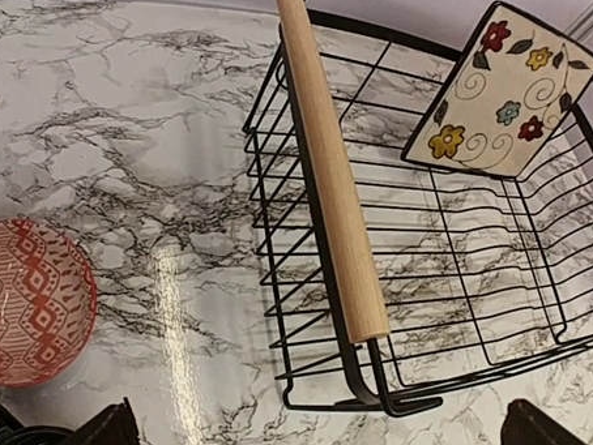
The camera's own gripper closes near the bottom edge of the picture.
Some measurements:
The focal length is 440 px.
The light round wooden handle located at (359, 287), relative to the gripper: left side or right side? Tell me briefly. Confirmed: right.
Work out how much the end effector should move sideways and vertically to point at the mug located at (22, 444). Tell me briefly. Move 0.162 metres left and 0.110 metres down.
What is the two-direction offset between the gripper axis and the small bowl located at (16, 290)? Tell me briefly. The gripper should go 0.229 metres left and 0.090 metres down.
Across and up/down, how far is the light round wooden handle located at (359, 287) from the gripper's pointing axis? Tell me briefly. You'd move 0.018 metres right and 0.022 metres down.
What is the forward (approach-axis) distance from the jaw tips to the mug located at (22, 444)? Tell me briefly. About 0.048 metres.
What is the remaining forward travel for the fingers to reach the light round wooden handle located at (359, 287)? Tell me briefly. About 0.091 metres along the axis.
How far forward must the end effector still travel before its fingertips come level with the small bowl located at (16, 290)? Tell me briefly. 0.165 metres from the fingertips.
